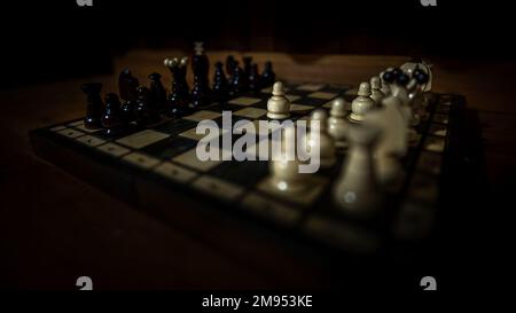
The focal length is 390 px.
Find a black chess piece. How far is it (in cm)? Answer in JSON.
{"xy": [200, 77], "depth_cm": 43.3}
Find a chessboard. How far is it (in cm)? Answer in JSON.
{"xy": [243, 182], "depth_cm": 25.1}
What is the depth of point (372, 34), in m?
0.510
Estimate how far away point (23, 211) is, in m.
0.275
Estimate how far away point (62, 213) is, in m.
0.271
